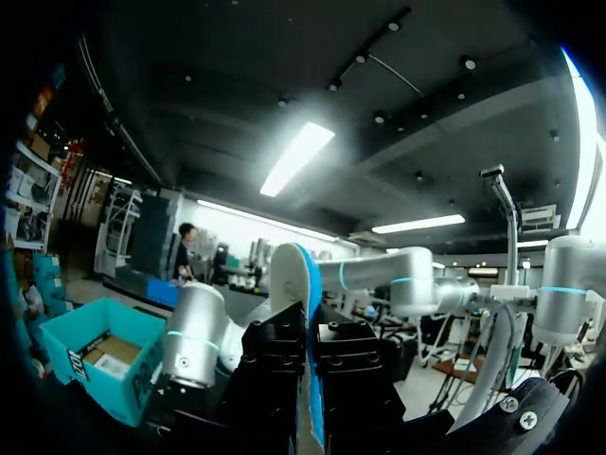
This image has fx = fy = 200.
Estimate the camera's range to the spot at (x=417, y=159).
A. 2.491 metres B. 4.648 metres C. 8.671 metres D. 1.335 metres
A. 2.491 metres
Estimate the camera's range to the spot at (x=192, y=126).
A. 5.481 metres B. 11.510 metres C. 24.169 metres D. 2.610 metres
D. 2.610 metres
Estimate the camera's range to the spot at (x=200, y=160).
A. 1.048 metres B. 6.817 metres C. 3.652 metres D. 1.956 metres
C. 3.652 metres
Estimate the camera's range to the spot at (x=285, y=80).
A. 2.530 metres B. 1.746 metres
B. 1.746 metres
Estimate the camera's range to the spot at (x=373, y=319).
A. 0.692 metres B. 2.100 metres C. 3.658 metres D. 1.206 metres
B. 2.100 metres
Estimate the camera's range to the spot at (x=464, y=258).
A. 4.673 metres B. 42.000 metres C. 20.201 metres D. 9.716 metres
A. 4.673 metres
